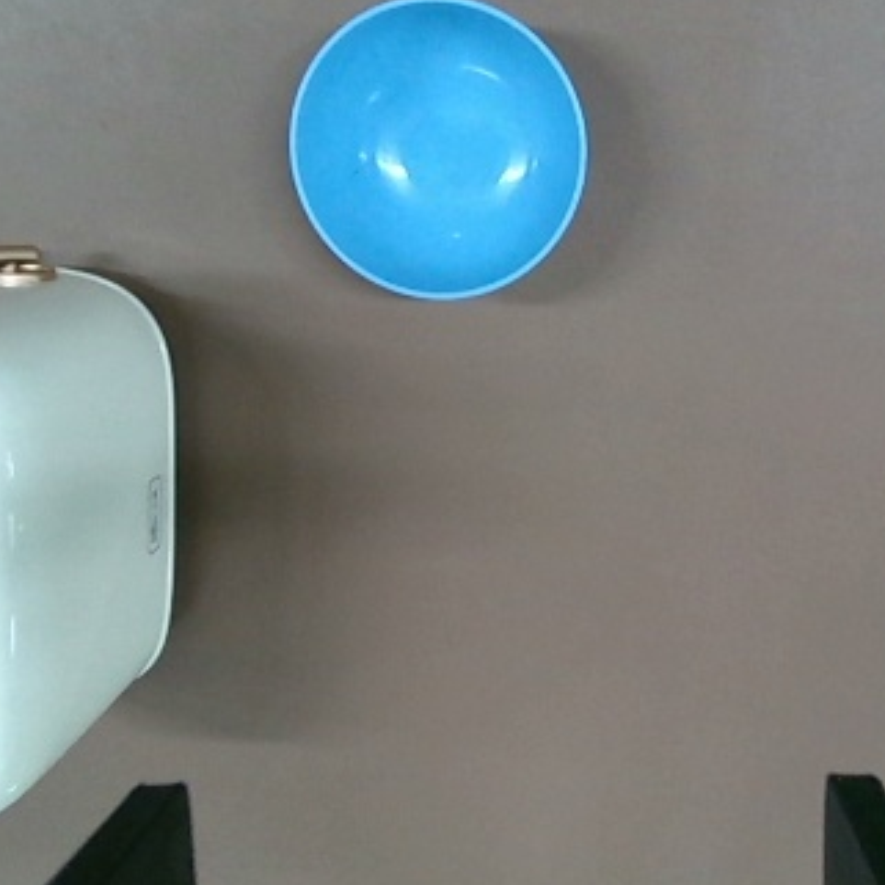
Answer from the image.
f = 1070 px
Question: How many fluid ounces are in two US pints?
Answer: 32 US fluid ounces

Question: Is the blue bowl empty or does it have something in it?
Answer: The blue bowl is empty.

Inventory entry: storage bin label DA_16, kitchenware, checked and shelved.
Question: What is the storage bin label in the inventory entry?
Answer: DA_16

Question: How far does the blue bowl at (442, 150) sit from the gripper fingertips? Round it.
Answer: approx. 0.41m

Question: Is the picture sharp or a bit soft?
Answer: A bit soft

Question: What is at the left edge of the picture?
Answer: A glossy, whitish, rounded object with a gold-coloured fitting

